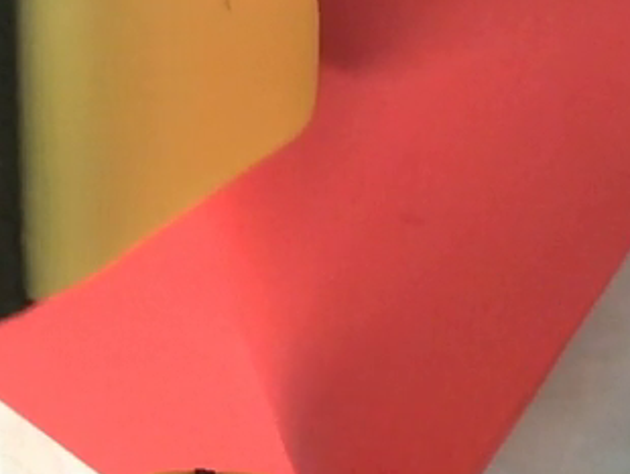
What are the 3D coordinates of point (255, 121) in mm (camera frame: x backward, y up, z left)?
(-72, 11, 6)

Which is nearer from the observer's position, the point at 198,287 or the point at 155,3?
the point at 155,3

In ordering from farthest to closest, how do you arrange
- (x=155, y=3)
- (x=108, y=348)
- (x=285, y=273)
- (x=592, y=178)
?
(x=108, y=348)
(x=285, y=273)
(x=592, y=178)
(x=155, y=3)

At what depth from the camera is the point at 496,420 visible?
9.9 centimetres

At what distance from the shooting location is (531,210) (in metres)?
0.089

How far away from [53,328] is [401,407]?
0.207ft

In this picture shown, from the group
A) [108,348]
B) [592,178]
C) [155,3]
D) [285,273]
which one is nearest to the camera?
[155,3]

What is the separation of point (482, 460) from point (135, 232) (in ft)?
0.195

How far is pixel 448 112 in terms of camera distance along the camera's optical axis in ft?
0.294

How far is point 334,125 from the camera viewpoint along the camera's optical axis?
3.80 inches

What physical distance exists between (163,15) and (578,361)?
0.197 ft

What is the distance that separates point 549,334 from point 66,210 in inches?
2.28

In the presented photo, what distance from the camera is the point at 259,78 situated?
7.1 cm

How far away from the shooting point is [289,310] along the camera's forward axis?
108 mm

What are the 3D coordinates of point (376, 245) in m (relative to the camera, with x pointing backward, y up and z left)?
(-0.099, -0.001, -0.007)

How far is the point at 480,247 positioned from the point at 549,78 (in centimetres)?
2.0

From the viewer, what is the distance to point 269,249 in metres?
0.106

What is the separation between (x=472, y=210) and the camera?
92 millimetres

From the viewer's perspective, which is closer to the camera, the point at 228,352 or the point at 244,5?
the point at 244,5

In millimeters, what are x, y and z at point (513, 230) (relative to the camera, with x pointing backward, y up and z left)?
(-91, 1, -21)

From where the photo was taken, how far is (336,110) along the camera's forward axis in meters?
0.096

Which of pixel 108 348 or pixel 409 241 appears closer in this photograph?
pixel 409 241
